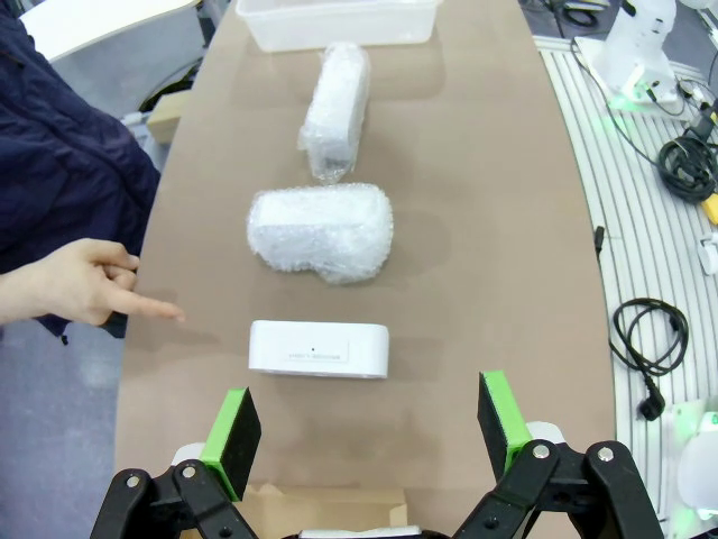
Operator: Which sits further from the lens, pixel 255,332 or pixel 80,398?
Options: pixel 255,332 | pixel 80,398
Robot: pixel 80,398
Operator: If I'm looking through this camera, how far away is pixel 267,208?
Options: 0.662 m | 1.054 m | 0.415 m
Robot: 0.415 m
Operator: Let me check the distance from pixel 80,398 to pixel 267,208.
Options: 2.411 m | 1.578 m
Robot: 1.578 m
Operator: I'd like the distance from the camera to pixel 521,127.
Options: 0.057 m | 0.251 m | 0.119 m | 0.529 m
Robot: 0.529 m
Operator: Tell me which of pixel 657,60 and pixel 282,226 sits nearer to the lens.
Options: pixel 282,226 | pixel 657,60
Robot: pixel 282,226
